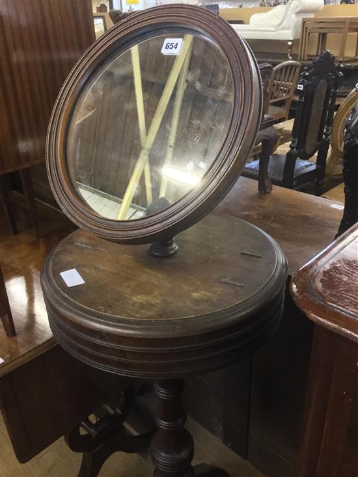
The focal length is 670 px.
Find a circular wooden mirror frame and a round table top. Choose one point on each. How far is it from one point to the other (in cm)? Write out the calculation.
Circular wooden mirror frame: pixel (226, 155), depth ~ 104.9 cm
Round table top: pixel (166, 299), depth ~ 110.8 cm
Offset in the image plane ~ 25.1 cm
Depth offset = 110.8 - 104.9 = 5.9 cm
Straight-line distance = sqrt(offset in the image plane**2 + depth offset**2) = sqrt(25.1**2 + 5.9**2) = 25.8 cm
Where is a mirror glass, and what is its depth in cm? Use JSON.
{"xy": [150, 125], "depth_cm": 118.7}
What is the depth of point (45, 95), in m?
1.482
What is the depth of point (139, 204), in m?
1.167
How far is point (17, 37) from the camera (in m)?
1.385
